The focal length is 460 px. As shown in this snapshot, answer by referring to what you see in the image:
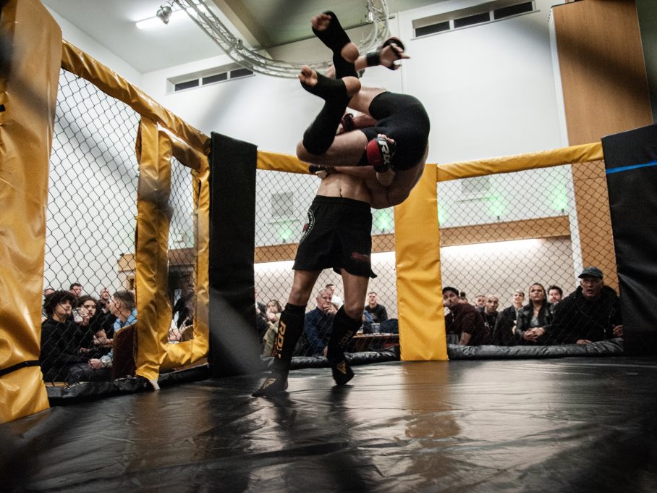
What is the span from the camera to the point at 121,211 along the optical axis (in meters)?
6.16

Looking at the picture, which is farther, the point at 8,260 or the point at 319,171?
the point at 319,171

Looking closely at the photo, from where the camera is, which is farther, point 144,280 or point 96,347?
point 96,347

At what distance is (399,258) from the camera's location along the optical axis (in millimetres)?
3110

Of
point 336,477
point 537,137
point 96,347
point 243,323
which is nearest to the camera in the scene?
point 336,477

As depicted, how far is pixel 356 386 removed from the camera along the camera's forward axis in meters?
1.84

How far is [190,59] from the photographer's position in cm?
825

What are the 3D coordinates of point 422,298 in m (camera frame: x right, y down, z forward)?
(0.62, 0.34, 3.04)

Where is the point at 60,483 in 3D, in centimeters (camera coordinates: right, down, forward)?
(-43, 38, 73)

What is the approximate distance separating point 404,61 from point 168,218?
6.11 meters

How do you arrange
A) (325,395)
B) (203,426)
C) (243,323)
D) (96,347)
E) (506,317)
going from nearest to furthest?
(203,426)
(325,395)
(243,323)
(96,347)
(506,317)

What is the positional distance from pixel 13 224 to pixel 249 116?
6.74 meters

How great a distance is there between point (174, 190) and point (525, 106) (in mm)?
5712

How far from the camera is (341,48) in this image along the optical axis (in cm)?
154

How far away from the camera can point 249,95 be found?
25.7 ft

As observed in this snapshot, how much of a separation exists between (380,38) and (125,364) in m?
5.85

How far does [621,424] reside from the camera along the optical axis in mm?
1013

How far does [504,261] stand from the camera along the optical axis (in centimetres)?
659

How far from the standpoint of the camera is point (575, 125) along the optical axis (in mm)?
5890

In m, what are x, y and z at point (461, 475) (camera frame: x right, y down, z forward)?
(0.21, 0.36, 0.72)

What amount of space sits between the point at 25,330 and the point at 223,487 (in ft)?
3.39

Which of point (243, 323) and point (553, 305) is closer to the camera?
point (243, 323)

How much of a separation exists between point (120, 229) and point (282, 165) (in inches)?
166
